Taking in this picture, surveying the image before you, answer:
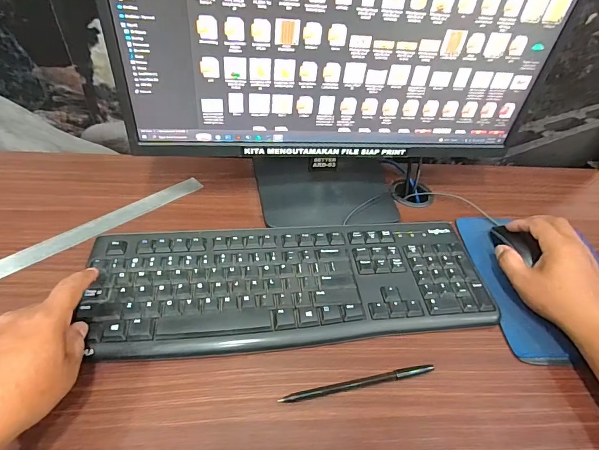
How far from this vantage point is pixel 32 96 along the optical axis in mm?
529

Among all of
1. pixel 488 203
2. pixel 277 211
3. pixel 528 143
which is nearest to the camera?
pixel 277 211

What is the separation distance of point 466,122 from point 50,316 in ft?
1.639

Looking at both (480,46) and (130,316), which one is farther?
(480,46)

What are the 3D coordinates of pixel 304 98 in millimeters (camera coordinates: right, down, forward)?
(6, -148, 435)

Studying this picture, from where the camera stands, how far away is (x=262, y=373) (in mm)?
350

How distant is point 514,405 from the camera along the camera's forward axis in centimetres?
34.6

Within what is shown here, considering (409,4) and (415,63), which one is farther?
(415,63)

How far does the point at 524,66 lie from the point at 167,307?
1.605ft

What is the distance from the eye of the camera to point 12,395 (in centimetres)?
24.2

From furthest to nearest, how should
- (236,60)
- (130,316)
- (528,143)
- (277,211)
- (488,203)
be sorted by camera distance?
(528,143), (488,203), (277,211), (236,60), (130,316)

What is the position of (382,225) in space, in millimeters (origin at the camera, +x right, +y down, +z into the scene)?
(107, 1, 478)

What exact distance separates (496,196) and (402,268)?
254mm

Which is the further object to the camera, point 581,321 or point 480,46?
point 480,46

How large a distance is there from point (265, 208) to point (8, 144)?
0.424m

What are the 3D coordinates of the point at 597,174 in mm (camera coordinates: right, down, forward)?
(518, -87, 649)

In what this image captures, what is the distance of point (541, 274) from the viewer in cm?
40.0

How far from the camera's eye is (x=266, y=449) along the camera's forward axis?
30.4 cm

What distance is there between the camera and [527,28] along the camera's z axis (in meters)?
0.415

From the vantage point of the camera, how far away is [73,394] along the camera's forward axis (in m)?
0.325

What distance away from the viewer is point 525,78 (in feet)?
1.497

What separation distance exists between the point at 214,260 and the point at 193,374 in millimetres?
122

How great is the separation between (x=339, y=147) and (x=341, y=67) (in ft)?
0.337
